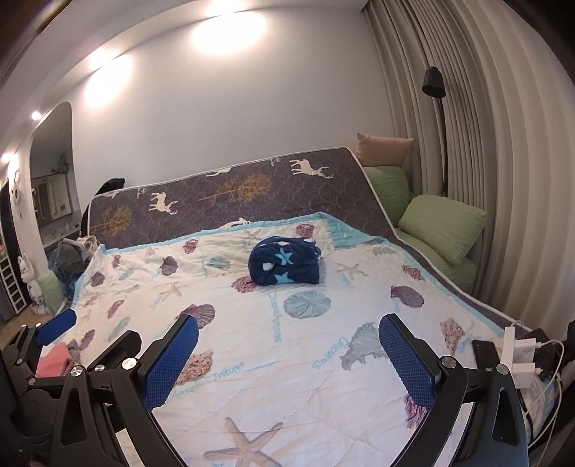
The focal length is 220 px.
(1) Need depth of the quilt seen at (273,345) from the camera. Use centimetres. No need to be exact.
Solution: ~38 cm
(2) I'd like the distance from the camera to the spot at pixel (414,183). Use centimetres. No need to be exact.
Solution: ~127 cm
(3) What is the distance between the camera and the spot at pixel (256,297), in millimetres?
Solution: ~545 mm
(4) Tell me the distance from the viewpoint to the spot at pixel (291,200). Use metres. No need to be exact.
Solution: ~1.16 m
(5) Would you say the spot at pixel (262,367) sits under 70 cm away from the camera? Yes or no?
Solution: yes
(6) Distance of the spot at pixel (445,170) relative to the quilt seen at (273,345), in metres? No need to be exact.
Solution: ~1.26 m
